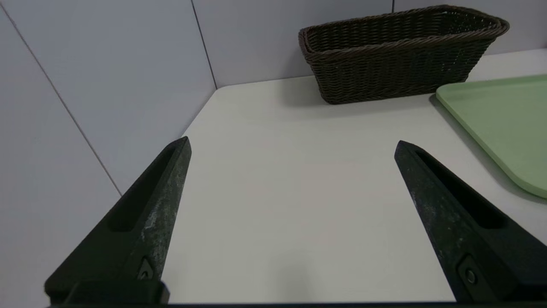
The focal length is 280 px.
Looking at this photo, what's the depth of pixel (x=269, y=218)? 11.2 in.
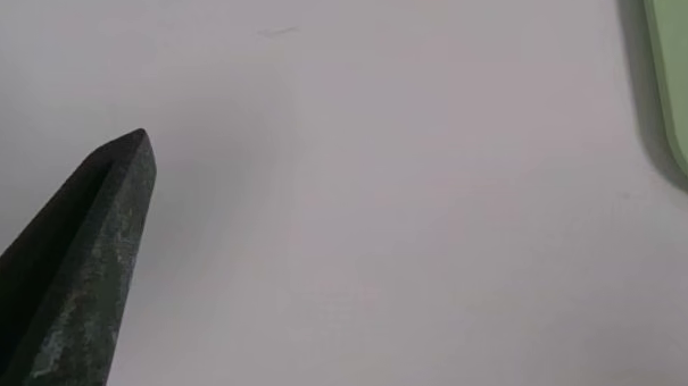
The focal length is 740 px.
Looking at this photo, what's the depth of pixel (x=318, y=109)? 11.5 in.
